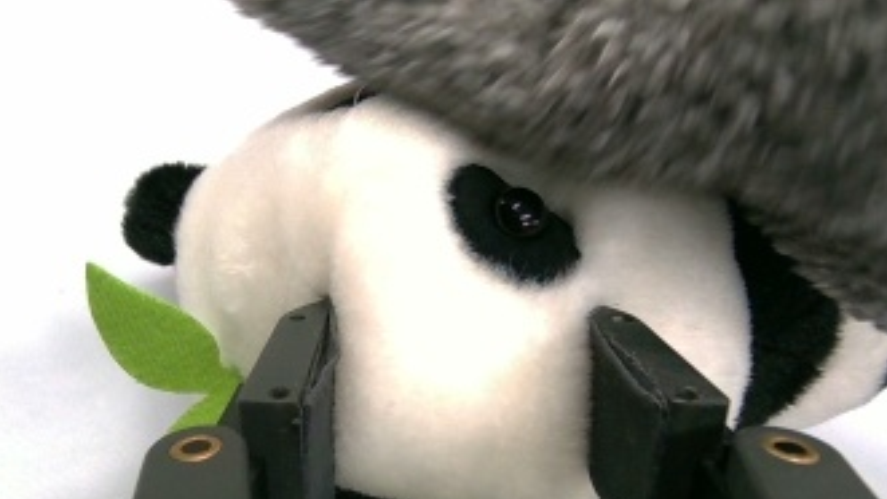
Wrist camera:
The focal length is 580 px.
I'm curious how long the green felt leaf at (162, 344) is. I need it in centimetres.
approximately 3.1 cm
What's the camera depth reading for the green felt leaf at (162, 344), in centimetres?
approximately 12.2 cm
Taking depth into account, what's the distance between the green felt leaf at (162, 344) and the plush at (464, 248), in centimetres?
approximately 6.8 cm
